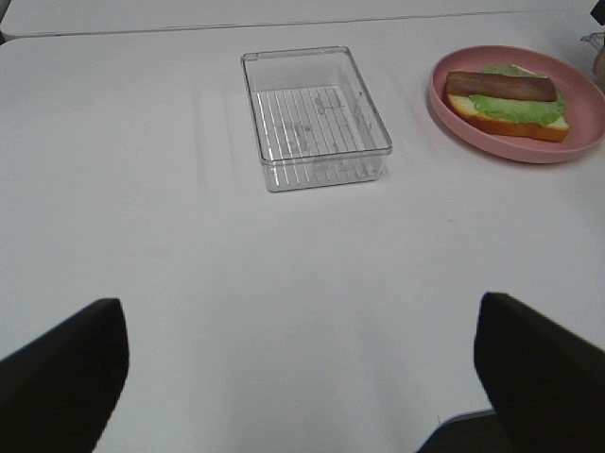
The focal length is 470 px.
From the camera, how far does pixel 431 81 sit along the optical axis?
57.5cm

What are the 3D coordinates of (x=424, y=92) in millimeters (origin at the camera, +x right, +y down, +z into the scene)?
(162, -148, 609)

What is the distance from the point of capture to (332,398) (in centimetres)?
35.1

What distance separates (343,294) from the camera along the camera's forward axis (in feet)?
1.34

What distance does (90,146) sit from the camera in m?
0.52

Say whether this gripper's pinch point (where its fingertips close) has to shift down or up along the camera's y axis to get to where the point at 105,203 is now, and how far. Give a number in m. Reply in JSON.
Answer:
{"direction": "up", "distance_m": 0.034}

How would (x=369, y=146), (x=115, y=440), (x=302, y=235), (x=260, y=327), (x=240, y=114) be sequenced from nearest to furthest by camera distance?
(x=115, y=440) → (x=260, y=327) → (x=302, y=235) → (x=369, y=146) → (x=240, y=114)

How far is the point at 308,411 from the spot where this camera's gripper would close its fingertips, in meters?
0.25

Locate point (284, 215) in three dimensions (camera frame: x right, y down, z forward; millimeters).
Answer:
(-17, 10, 465)

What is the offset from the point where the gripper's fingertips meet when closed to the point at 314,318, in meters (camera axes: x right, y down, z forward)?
(0.012, 0.063, 0.272)

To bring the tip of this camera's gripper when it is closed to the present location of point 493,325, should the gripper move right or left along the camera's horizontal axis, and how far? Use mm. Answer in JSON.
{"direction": "right", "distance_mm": 46}

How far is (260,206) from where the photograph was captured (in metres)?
0.47

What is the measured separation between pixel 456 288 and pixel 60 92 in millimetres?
508

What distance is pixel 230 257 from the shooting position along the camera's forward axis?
0.43m

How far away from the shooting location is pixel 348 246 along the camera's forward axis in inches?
17.46

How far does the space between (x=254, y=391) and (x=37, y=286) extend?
8.24 inches

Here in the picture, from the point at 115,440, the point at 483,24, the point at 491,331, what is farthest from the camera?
the point at 483,24

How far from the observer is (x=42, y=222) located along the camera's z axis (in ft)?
1.47

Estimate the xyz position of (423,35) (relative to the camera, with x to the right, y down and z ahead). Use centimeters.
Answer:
(18.3, -25.4, 69.8)

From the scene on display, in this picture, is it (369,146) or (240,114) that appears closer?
(369,146)

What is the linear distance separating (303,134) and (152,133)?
17.3 centimetres

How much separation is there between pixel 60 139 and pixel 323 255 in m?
0.32

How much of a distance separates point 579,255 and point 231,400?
0.35 metres

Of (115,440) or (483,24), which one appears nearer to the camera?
(115,440)

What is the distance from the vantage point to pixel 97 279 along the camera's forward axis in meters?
0.41

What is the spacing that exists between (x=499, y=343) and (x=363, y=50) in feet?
2.02

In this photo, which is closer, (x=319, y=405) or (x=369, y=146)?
(x=319, y=405)
